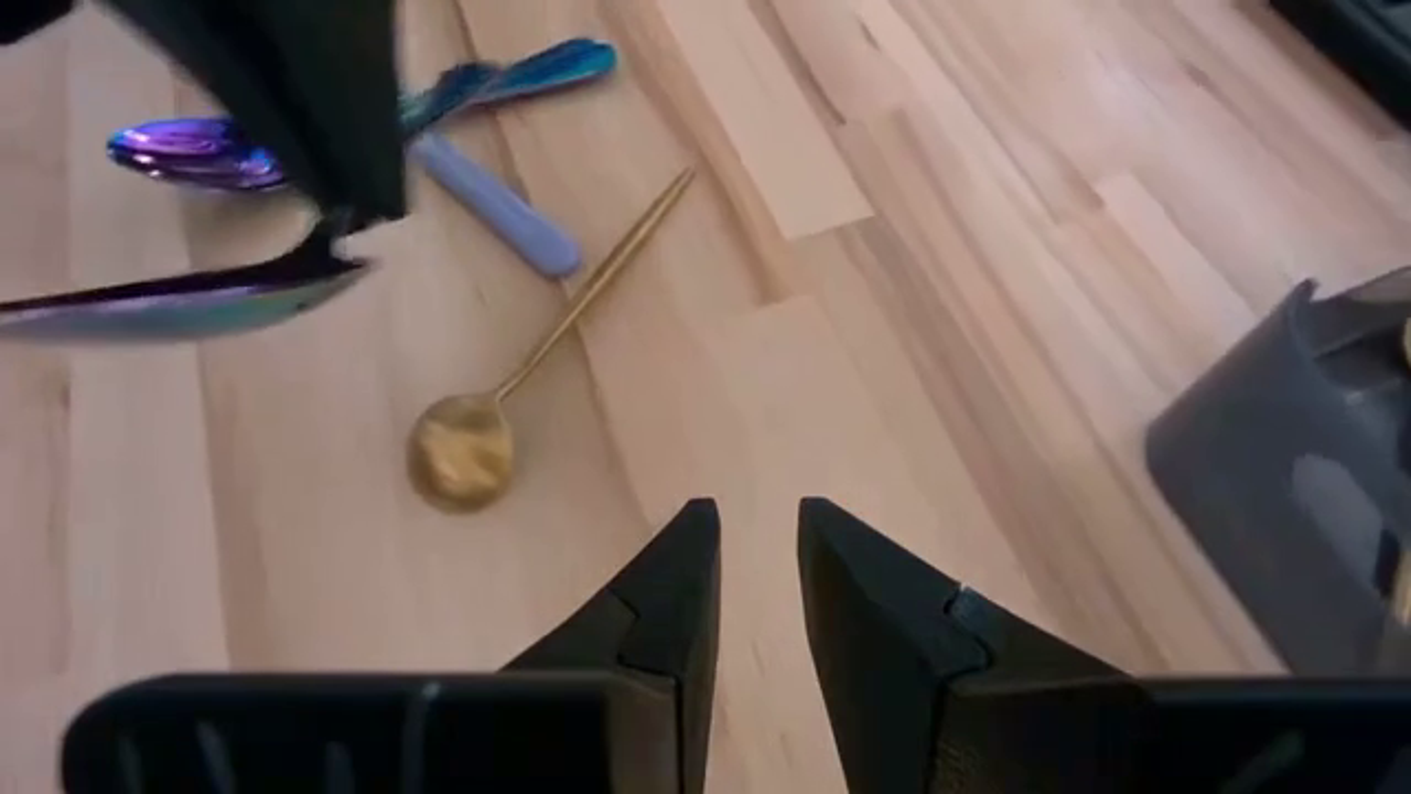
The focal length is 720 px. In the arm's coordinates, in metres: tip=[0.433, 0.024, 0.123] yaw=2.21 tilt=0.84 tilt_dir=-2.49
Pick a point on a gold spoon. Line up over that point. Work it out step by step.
Gold spoon: at (464, 440)
Where the gripper would land: (742, 651)
Offset right in the image ≈ -0.093 m
Offset up in the image ≈ 0.067 m
Image right, in the arm's axes = (cos(yaw), sin(yaw)) = (cos(2.21), sin(2.21)) = (-0.597, 0.803)
Image up, in the arm's axes = (-sin(yaw), cos(yaw)) = (-0.803, -0.597)
Move = offset right × image right + offset up × image up = -0.093 × (-0.597, 0.803) + 0.067 × (-0.803, -0.597) = (0.002, -0.115) m
New position = tip + move = (0.433, 0.024) + (0.002, -0.115) = (0.435, -0.091) m
Length of the move = √(0.002² + (-0.115)²) = 0.115 m
Lined up to begin with (within 0.02 m)? 0.115 ≥ 0.02, so no
